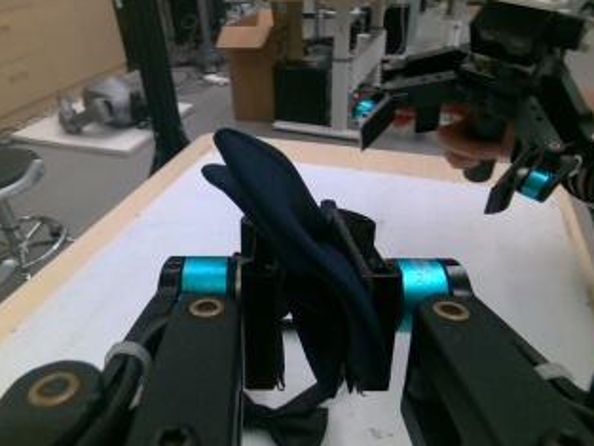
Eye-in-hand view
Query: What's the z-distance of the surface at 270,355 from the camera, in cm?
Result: Somewhere near 9.0 cm.
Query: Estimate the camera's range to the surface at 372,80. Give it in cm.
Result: 264.4 cm, roughly.
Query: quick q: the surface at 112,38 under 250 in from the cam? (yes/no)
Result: Yes
